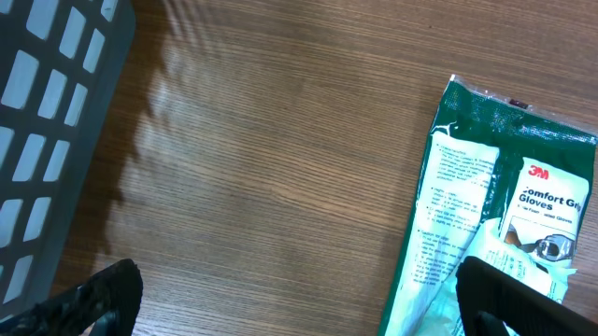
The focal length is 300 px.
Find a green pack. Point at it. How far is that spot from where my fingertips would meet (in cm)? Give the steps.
Where the fingertips would meet: pixel (294, 276), depth ~ 9.5 cm
Green pack: pixel (507, 172), depth ~ 22.9 cm
Forward = object depth - fingertip depth = 22.9 - 9.5 = 13.4 cm
Right of the fingertips ~ 16.2 cm
Down from the fingertips ~ -3.1 cm
Straight-line distance = sqrt(forward**2 + right**2 + down**2) = sqrt(13.4**2 + 16.2**2 + (-3.1)**2) = 21.3 cm
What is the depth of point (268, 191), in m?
0.238
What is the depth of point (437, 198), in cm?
22.7
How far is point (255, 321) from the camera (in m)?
0.231
